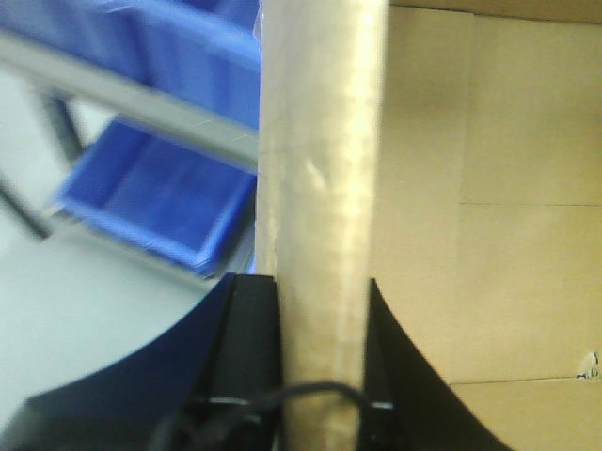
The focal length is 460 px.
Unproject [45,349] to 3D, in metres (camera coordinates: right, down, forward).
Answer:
(-0.639, 0.381, 1.217)

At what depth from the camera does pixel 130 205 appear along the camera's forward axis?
110.2 centimetres

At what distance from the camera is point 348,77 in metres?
0.074

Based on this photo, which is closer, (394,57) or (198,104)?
(394,57)

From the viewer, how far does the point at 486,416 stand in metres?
0.302

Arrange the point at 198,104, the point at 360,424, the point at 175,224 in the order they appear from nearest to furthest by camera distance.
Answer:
the point at 360,424 → the point at 198,104 → the point at 175,224

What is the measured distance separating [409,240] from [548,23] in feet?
0.566

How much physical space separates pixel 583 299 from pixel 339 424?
0.333 metres

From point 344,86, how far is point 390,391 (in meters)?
0.048

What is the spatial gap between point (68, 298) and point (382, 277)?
1.127 metres

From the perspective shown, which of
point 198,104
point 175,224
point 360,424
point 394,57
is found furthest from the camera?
point 175,224

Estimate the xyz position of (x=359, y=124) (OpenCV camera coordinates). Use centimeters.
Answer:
(1.1, -1.3, 7.4)

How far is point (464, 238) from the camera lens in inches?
12.54

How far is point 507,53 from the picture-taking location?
0.313m

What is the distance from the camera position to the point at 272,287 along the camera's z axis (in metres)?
0.103

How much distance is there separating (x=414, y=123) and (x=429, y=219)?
6.5cm

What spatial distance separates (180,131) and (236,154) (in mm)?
89

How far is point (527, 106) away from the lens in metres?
0.320

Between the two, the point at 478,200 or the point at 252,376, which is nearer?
the point at 252,376

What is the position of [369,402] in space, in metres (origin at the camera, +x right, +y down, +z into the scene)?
(0.012, 0.030, 0.069)

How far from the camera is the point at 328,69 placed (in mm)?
76

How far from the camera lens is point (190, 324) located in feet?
0.284
